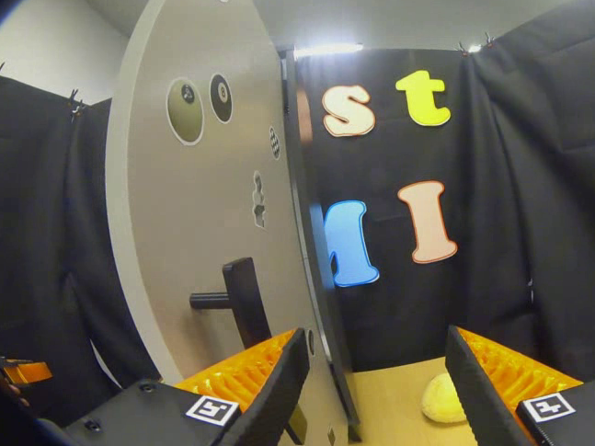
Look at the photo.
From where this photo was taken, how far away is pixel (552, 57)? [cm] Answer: 53.0
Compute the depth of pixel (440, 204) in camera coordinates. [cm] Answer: 94.1
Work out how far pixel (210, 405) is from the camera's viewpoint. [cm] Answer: 7.7
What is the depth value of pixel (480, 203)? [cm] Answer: 87.3
